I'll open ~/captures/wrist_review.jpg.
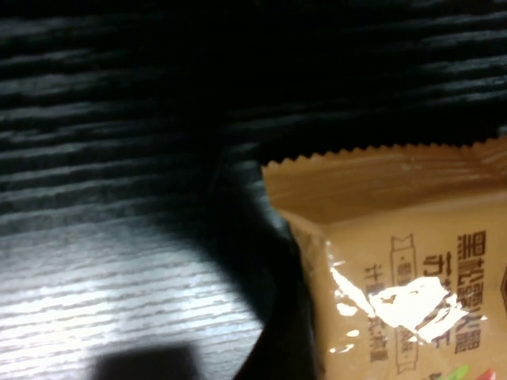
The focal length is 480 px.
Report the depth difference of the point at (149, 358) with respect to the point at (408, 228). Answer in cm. 2.9
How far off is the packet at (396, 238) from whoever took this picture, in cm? 9.4
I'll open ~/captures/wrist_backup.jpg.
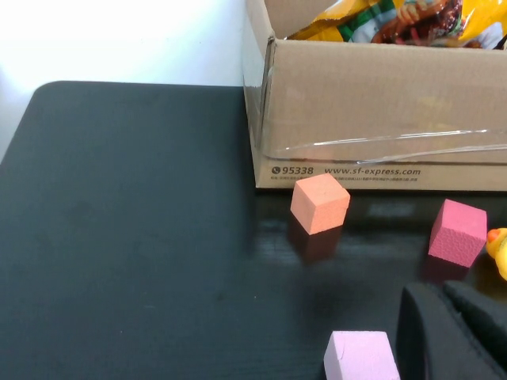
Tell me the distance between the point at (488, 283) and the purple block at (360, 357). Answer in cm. 16.6
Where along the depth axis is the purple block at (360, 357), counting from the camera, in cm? 30.4
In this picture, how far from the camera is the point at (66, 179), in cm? 46.2
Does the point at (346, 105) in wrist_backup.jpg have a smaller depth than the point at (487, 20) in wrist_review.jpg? no
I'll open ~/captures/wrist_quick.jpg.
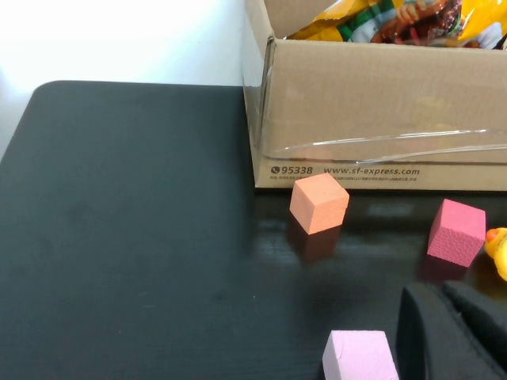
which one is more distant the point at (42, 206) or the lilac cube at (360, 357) point at (42, 206)
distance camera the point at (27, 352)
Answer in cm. 32.1
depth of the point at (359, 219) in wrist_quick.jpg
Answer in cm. 45.1
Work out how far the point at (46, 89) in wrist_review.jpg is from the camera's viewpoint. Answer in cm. 9.5
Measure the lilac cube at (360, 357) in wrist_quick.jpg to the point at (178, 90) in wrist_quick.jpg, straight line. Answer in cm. 42.5
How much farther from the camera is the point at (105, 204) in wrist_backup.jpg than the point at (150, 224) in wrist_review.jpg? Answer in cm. 33.0
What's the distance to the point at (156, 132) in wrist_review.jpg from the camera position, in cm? 10.0
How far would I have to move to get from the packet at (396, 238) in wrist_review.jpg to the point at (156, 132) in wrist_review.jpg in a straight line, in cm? 5.3
